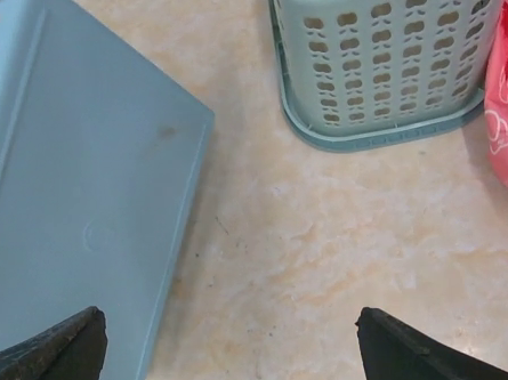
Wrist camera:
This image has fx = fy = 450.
Q: Lateral shift needed to align the end effector with the teal basket at pixel (380, 56)? Roughly is fine. Answer in a sentence.
A: In the left-right direction, the teal basket at pixel (380, 56) is displaced from the claw by 105 millimetres to the right.
Q: How far must I push the gripper forward so the fingertips line up with the teal basket at pixel (380, 56)? Roughly is fine. Answer in a sentence.
A: Along where the gripper points, the separation between its tips and the teal basket at pixel (380, 56) is 244 millimetres.
